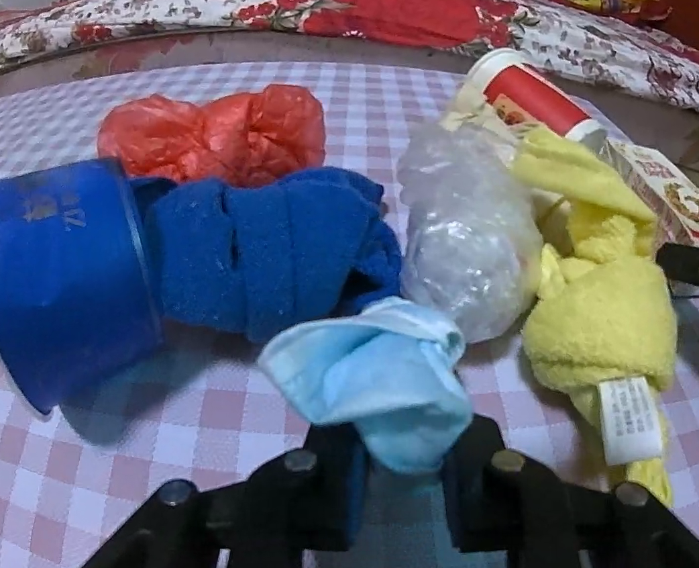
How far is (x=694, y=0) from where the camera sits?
26.13 inches

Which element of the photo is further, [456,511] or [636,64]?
[636,64]

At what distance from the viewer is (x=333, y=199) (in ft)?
0.41

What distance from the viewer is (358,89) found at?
0.33 meters

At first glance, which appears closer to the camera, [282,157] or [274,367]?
[274,367]

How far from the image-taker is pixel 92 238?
0.301 ft

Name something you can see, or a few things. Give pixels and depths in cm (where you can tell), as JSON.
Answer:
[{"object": "blue plastic tub", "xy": [58, 276], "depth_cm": 8.4}, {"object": "red plastic bag", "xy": [212, 135], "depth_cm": 15.9}, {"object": "knotted yellow cloth", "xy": [602, 318], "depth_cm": 9.6}, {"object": "clear crinkled plastic bag", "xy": [461, 250]}, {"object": "crumpled light-blue face mask", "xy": [370, 379], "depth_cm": 8.7}, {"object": "rolled blue towel", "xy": [273, 250], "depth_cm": 11.6}]

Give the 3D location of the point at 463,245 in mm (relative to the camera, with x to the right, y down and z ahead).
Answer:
(34, -12, 120)

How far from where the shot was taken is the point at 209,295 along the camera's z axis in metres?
0.11

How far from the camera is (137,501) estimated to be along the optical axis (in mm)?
104

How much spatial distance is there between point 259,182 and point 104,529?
0.487ft

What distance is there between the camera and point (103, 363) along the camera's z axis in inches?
3.95

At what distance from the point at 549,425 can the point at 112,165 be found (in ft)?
0.54

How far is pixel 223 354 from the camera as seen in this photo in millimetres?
145

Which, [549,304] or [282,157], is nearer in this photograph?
[549,304]

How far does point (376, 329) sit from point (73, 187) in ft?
0.30

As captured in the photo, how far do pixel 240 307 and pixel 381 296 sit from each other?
43 millimetres

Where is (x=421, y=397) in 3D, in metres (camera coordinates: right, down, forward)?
(0.014, 0.023, 0.080)
